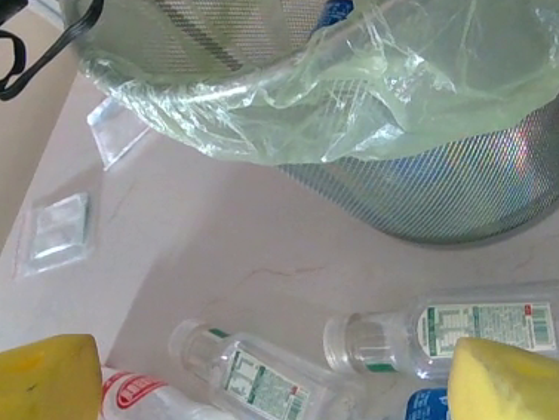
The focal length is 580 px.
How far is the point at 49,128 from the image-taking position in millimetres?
844

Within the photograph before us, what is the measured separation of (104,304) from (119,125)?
0.724 ft

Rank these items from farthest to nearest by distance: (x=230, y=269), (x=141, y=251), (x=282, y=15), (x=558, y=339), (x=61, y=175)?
(x=61, y=175) → (x=141, y=251) → (x=230, y=269) → (x=282, y=15) → (x=558, y=339)

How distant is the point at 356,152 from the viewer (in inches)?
9.50

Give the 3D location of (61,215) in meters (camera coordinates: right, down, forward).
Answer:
(-0.262, 0.007, 0.697)

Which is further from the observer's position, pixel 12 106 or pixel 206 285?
pixel 12 106

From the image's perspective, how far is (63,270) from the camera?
66.8 cm

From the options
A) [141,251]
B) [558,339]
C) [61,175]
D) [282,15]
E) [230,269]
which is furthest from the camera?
[61,175]

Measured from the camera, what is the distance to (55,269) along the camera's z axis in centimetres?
67.6

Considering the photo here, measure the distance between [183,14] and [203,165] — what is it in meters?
0.255

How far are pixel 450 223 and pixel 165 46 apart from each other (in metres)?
0.211

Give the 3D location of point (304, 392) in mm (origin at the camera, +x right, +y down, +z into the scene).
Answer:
(16, 119, 395)

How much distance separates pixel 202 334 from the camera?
47.7 cm

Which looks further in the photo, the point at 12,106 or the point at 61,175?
the point at 12,106

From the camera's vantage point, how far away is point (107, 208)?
0.665 m

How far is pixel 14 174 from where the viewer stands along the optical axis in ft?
2.651

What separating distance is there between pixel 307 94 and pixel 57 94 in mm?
745

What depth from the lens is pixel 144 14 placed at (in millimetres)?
330

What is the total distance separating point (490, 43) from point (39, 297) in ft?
2.024

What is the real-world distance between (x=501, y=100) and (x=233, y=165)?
0.400m

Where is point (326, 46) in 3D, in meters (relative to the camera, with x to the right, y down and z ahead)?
(0.015, -0.053, 0.185)

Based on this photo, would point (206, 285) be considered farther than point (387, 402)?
Yes

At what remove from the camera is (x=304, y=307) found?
485 millimetres
